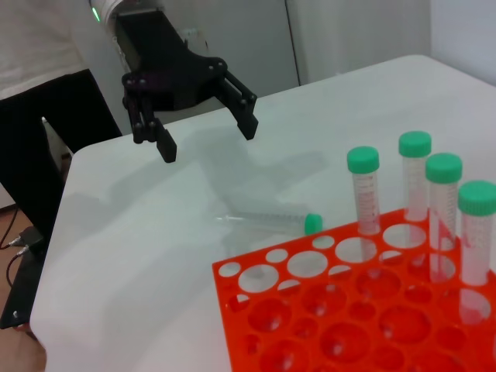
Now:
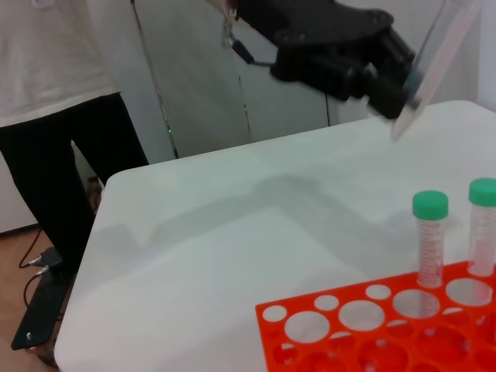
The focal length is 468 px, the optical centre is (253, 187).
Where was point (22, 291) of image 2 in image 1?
[5, 272]
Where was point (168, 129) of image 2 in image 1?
hidden
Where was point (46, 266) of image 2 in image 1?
[26, 246]
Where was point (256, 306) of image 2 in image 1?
[213, 264]
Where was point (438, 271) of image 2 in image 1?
[375, 219]
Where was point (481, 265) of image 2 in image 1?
[415, 211]
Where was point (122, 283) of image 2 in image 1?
[91, 253]
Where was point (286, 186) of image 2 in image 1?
[248, 151]
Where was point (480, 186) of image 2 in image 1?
[408, 139]
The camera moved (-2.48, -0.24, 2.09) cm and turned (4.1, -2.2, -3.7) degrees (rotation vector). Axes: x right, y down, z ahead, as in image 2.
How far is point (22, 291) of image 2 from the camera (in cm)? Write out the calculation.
Match in image 1: (5, 272)
Lens distortion: small
Corrected for the turn = (5, 272) rotated by (-4.1, 2.2, 3.7) degrees = (18, 289)
Disparity in x = 18 − 22 = -4 px, too small to triangulate
Depth ≈ 181.5 cm
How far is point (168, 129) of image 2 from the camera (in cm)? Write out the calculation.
Match in image 1: hidden, so can't triangulate
Depth ≈ 178.8 cm
